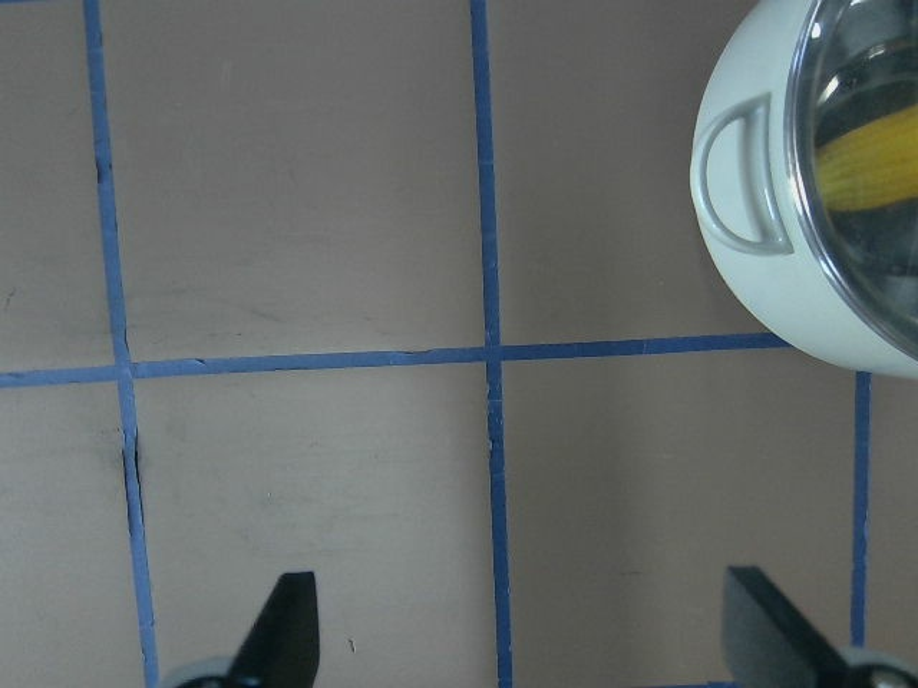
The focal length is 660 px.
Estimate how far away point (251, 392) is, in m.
0.43
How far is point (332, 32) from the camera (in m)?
0.41
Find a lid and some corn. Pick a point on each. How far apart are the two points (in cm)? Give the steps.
Lid: at (852, 99), depth ≈ 35.7 cm
Corn: at (865, 168), depth ≈ 33.7 cm
Gap across the image ≈ 4.3 cm
Depth gap = 35.7 − 33.7 = 2.0 cm
Distance = √(gap across the image² + depth gap²) = √(4.3² + 2.0²) = 4.7 cm
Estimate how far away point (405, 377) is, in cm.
42.9
